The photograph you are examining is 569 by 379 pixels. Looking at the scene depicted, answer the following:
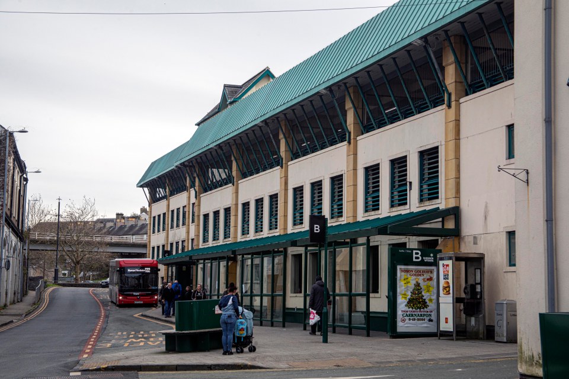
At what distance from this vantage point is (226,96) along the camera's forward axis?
180 ft

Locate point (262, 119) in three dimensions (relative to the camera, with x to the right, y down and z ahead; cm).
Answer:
(-105, -329, 3512)

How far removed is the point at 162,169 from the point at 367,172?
30604 mm

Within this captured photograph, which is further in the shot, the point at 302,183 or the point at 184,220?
the point at 184,220

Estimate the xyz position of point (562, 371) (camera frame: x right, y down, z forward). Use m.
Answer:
(3.66, 2.40, 9.80)

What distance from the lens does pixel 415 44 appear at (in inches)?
926

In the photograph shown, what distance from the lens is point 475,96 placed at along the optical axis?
2216 centimetres

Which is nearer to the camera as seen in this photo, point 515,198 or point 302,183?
point 515,198

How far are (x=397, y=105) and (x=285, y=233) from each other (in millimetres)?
10903

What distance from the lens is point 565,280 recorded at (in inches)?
461

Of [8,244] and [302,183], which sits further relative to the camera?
[8,244]

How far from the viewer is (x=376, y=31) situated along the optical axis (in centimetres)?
2650

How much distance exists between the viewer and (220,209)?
44.9 metres

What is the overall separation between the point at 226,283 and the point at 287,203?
514 cm

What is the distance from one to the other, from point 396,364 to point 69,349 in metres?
9.83

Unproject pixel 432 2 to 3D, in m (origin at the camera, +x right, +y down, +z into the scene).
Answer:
(4.64, -5.89, 23.34)

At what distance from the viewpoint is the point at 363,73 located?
2709 centimetres

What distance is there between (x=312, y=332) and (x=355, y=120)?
971 cm

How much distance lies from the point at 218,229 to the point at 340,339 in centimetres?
2589

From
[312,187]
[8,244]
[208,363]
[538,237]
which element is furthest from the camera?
[8,244]

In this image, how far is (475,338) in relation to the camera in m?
20.2

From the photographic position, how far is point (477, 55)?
2239cm

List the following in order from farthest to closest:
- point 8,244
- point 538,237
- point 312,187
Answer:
point 8,244
point 312,187
point 538,237
